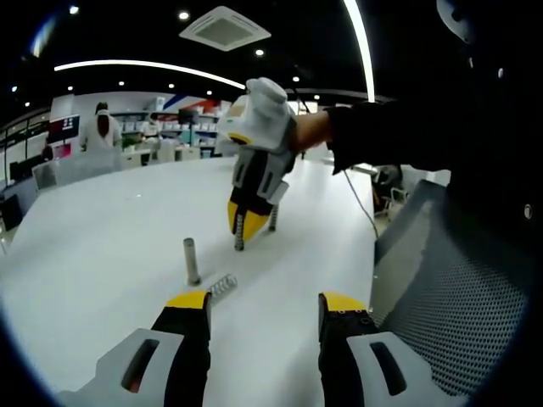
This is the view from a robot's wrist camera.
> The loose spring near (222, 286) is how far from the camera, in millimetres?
189 mm.
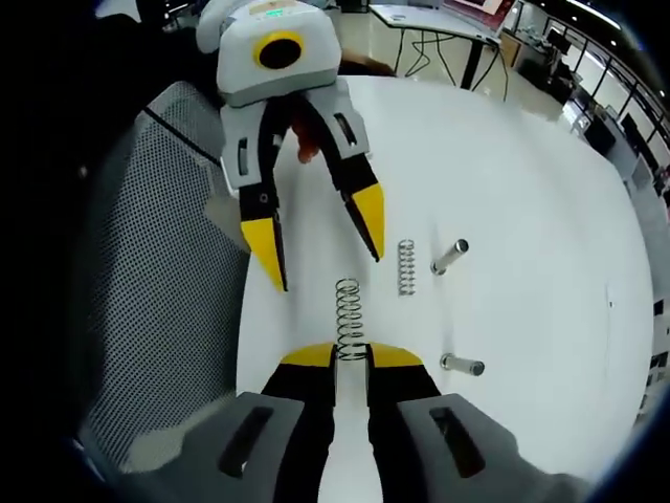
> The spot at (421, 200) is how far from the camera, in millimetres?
242 mm.
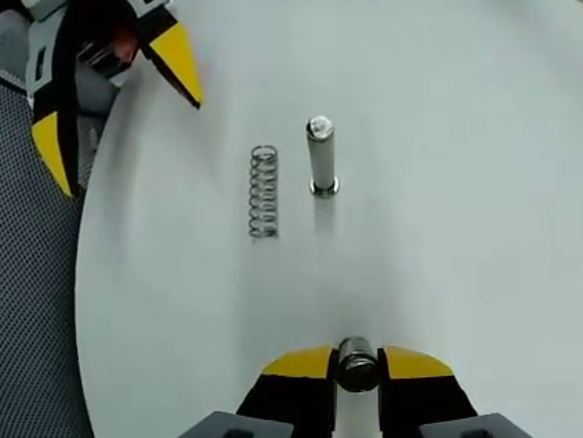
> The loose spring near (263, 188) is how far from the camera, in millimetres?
174 mm.
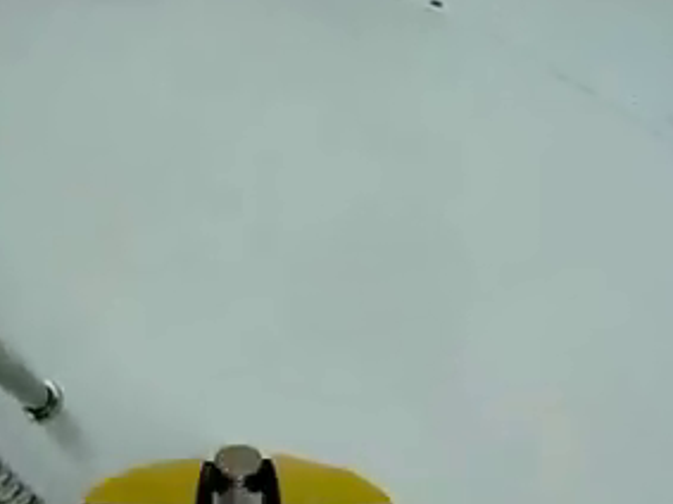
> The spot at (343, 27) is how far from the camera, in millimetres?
340 mm.
